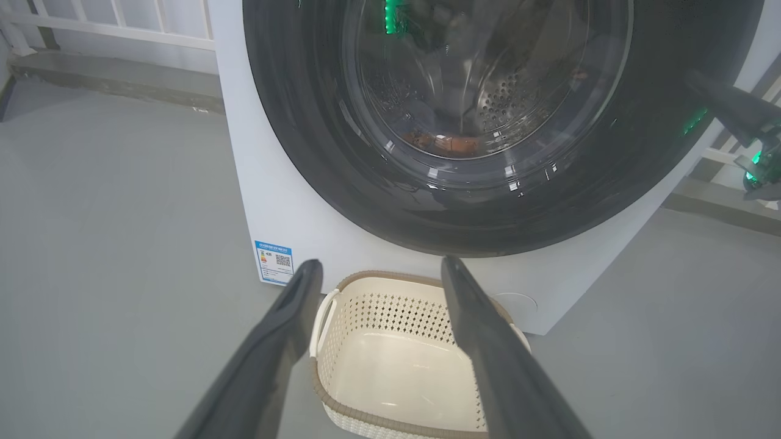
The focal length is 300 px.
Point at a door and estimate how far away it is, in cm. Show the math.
Location: (305, 122)
Endpoints: (273, 128), (694, 128)
Size in pixels = 694 - 273 = 421 px
Physical size: about 43.6 cm
Depth = focal length * physical size / size in pixels = 300 * 43.6 / 421 = 31.1 cm
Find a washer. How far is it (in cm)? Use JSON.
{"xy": [292, 200], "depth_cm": 43.5}
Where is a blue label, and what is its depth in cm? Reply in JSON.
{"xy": [274, 261], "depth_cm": 52.3}
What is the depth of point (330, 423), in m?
0.420
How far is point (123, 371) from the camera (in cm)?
41.9
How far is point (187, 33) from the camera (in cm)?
102.8
